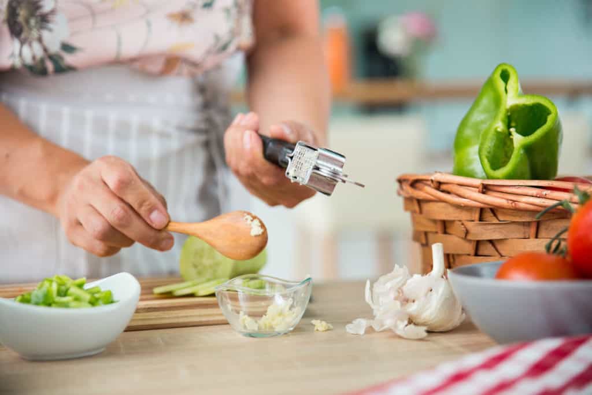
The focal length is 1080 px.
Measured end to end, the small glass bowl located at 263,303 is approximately 2.7 inches.
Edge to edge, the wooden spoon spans 1.4 inches.
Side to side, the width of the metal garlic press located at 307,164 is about 1.3 inches.
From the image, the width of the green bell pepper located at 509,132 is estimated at 3.4 inches.
